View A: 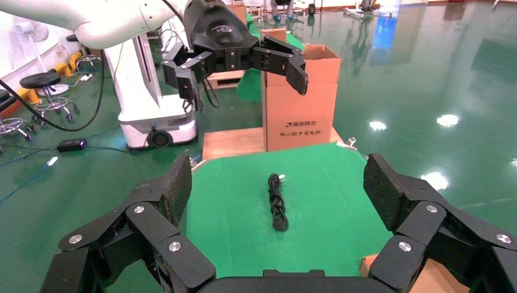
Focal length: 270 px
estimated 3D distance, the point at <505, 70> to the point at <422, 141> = 2.11 meters
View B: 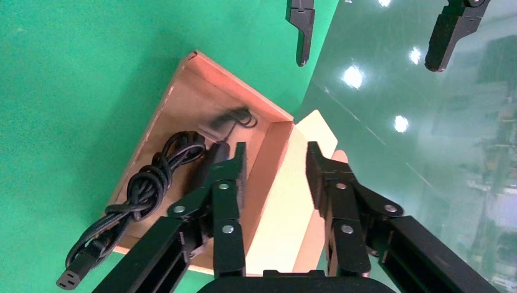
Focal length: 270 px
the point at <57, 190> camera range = 0.28 meters
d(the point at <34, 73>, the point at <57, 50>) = 0.03 meters
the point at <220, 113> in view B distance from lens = 0.39 meters
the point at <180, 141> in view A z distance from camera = 2.19 meters
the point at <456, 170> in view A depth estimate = 1.72 meters
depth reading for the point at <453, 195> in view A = 1.55 meters
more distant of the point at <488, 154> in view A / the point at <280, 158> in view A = the point at <488, 154> in view A
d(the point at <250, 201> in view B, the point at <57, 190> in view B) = 0.23 meters
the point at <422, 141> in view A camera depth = 2.01 meters
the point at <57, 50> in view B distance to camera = 0.28 meters
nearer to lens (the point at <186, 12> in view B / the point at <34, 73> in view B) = the point at <34, 73> in view B
